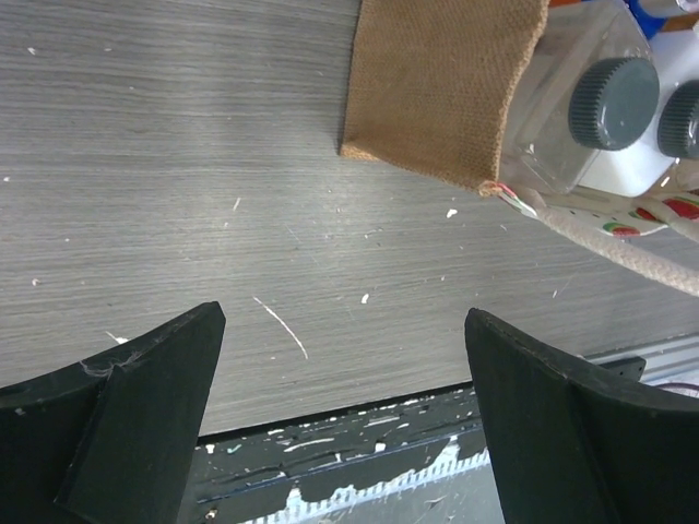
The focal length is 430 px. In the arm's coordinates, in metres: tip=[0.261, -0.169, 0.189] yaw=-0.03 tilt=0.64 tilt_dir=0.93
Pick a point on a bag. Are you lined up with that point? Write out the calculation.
Bag: at (438, 66)
Spot straight below the gripper: (246, 203)
Error right in the image ~ 0.089 m
Error up in the image ~ 0.088 m
Image right, in the arm's axes = (cos(yaw), sin(yaw)) = (cos(-0.03), sin(-0.03)) = (1.000, -0.030)
Image up, in the arm's axes = (-sin(yaw), cos(yaw)) = (0.030, 1.000)
Move = error right * image right + error up * image up = 0.089 * (1.000, -0.030) + 0.088 * (0.030, 1.000) = (0.092, 0.085) m
Target = tip + move = (0.261, -0.169) + (0.092, 0.085) = (0.353, -0.084) m
Distance to move = sqrt(0.092**2 + 0.085**2) = 0.125 m
Lined up (within 0.02 m)? 0.125 >= 0.02, so no
